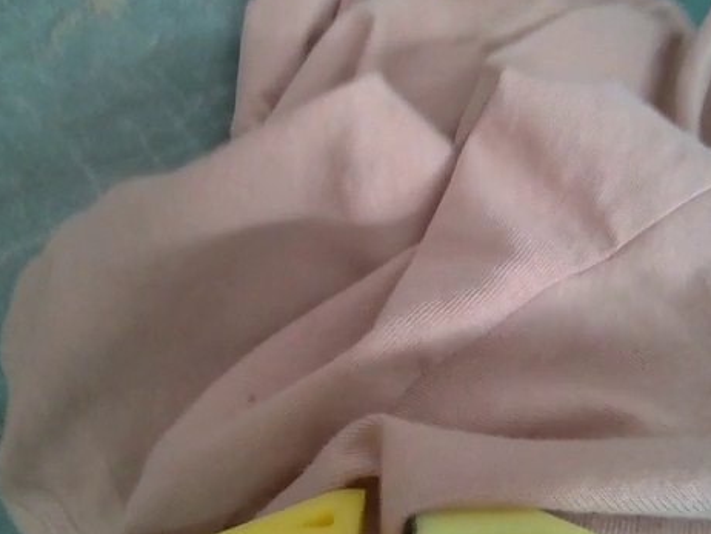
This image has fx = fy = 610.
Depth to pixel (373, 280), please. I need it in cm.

12.8 centimetres from the camera.

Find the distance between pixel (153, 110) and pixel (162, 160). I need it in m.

Somewhere around 0.018 metres.

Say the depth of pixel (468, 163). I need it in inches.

Looks like 5.5 inches.

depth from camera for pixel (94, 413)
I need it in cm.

Around 14.2 centimetres.

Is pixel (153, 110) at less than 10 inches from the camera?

Yes

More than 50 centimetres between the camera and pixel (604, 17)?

No

